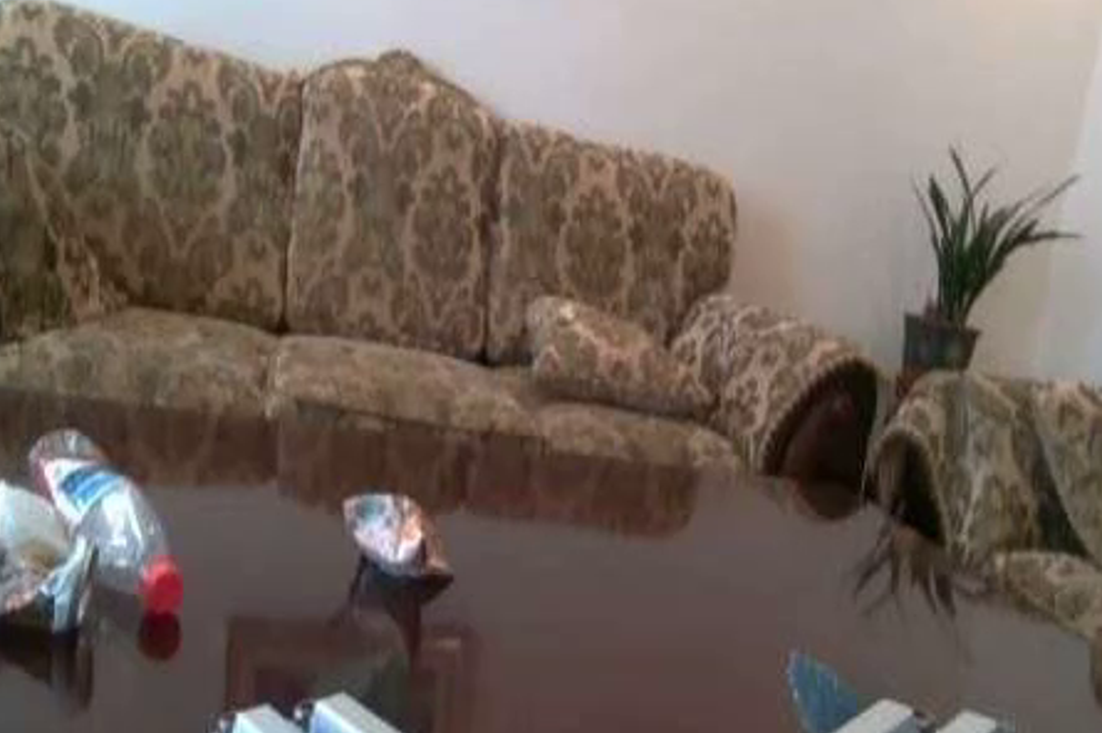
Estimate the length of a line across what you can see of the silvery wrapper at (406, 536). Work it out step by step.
Physical span ~ 8.0 cm
Edges: (352, 536), (439, 536)
Span in pixels = 439 - 352 = 87 px
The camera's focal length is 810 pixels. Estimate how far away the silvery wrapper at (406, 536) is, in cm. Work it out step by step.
Distance = focal length * physical span / span in pixels = 810 * 8.0 / 87 = 74.5 cm
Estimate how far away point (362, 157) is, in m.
2.005
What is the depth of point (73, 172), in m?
1.779
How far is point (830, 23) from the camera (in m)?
2.579
